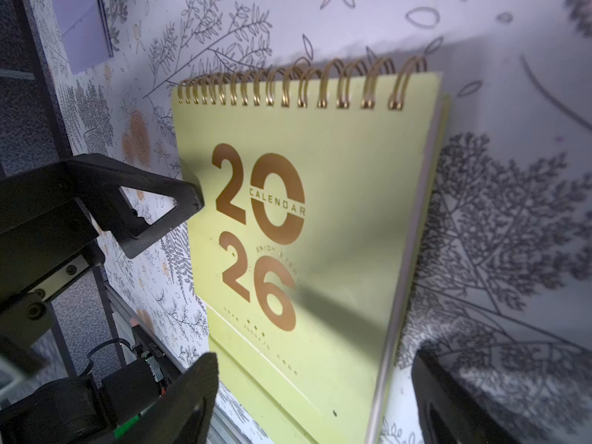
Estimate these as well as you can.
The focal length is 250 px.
end effector centering move for the yellow-green calendar at column 309, row 153:
Left by 0.00 meters and up by 0.07 meters.
TCP approach offset of the yellow-green calendar at column 309, row 153:
0.03 meters.
